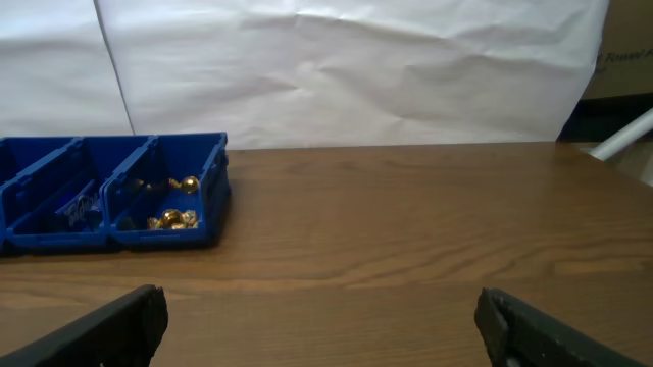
Prompt: In terms of distance from the camera, does the spot at pixel column 440, row 241 exceed the spot at pixel column 539, row 156?
(A) No
(B) Yes
Response: A

Prompt: How far away from the viewer does the spot at pixel column 531, row 173 sit?
(A) 53 cm
(B) 32 cm
Response: A

Prompt: How far from the spot at pixel column 531, row 173 is the spot at pixel column 330, row 293?
(A) 41 cm
(B) 105 cm
(C) 66 cm
Response: A

Prompt: Distance of the spot at pixel column 227, row 63 from the lens?
(A) 38 cm
(B) 53 cm
Response: B

Prompt: distance camera the spot at pixel column 390, row 177
(A) 198 cm
(B) 52 cm
(C) 127 cm
(D) 81 cm
Response: B

Prompt: Find the distance between the spot at pixel column 80, row 347 and the camera.
(A) 42 cm
(B) 6 cm
(C) 23 cm
(D) 12 cm
Response: B

Prompt: Report the point-to-point distance between the spot at pixel column 80, row 347 and the spot at pixel column 227, row 63.
(A) 53 cm
(B) 37 cm
(C) 76 cm
Response: A

Prompt: please estimate depth for the spot at pixel column 330, row 293
(A) 9 cm
(B) 32 cm
(C) 17 cm
Response: B

